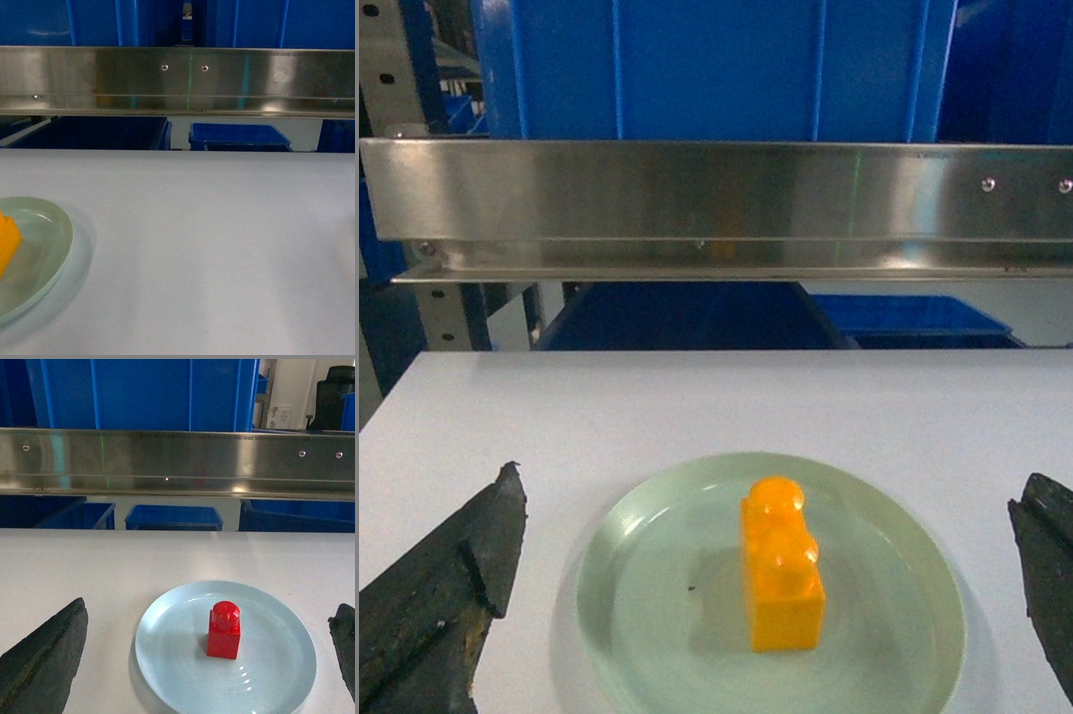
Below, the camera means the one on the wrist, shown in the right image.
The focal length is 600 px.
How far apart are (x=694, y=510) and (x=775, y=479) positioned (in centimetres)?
7.2

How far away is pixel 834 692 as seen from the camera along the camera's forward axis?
0.258m

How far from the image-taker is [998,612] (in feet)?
0.971

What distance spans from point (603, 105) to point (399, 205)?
0.549 ft

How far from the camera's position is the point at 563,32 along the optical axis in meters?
0.388

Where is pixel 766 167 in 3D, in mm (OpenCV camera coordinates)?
(34, -131, 416)

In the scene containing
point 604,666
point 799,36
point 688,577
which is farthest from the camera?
point 799,36

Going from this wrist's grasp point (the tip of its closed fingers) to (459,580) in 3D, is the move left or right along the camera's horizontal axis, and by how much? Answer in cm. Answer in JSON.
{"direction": "left", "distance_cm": 4.2}

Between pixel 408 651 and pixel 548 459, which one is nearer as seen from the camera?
pixel 408 651

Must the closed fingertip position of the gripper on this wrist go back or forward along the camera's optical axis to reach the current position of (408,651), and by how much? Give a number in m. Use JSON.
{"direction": "back", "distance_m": 0.030}

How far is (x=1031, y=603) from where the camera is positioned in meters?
0.096

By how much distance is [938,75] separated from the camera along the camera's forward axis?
1.341 ft

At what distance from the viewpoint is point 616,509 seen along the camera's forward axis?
32.8 centimetres

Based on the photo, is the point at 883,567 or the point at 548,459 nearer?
the point at 883,567

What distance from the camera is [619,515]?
329 millimetres

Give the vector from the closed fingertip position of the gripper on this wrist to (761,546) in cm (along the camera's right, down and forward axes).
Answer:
(1.2, 5.9, 16.5)

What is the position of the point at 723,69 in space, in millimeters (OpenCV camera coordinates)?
(5, -190, 400)

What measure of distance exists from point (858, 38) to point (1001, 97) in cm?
21.2

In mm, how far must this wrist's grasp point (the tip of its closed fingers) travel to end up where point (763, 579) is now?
177

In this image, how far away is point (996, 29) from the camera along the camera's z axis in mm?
538

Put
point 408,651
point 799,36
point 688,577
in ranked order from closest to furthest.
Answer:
point 408,651
point 688,577
point 799,36

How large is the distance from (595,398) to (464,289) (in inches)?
10.14

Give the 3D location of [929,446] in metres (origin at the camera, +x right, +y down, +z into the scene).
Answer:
(0.147, 0.062, 0.416)

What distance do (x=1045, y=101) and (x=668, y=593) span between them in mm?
451

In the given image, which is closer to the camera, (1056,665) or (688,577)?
(1056,665)

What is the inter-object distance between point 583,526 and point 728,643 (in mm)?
110

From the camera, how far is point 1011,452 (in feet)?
1.353
